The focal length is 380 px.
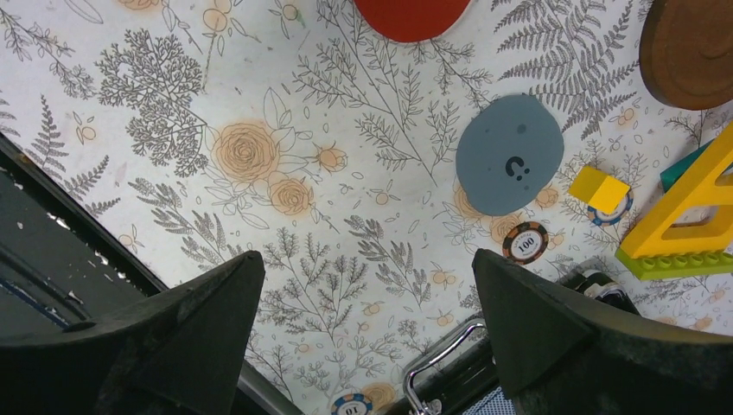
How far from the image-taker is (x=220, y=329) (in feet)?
0.354

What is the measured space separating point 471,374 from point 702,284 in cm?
25.6

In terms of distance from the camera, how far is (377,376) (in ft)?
1.136

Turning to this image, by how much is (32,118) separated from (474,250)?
1.007ft

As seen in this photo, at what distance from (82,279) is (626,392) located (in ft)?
1.025

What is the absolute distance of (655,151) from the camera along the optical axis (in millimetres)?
296

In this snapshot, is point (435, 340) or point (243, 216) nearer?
point (243, 216)

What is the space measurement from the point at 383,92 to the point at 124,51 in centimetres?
15.1

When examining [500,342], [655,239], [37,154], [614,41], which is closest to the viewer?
[500,342]

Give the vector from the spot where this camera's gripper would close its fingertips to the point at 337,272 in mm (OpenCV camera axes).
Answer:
(-25, 29, 143)

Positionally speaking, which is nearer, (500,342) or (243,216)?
(500,342)

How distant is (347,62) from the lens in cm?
23.0

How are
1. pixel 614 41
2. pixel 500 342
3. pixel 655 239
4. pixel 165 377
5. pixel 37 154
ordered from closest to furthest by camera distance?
pixel 165 377 → pixel 500 342 → pixel 37 154 → pixel 614 41 → pixel 655 239

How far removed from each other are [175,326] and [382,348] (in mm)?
273

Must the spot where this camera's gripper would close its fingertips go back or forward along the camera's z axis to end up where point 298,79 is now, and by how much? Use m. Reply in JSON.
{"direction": "forward", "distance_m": 0.080}

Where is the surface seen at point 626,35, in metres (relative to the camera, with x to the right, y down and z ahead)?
(0.175, -0.121, 0.252)

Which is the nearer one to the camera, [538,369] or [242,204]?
[538,369]

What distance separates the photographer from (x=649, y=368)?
56mm

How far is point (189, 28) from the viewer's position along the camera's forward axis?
0.683ft

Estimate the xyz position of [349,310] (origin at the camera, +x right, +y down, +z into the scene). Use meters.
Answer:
(-0.017, 0.082, 0.309)

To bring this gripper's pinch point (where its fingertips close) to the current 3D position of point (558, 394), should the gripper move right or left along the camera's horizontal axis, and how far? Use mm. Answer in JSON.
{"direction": "right", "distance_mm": 44}

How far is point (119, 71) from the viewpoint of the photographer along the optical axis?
211 millimetres

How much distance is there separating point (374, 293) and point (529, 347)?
0.214 m

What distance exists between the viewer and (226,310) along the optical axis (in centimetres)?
11.3

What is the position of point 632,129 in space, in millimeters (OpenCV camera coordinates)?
(201, -63, 284)

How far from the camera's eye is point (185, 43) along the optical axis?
0.692ft

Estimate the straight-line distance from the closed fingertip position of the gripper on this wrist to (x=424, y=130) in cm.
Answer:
13.6
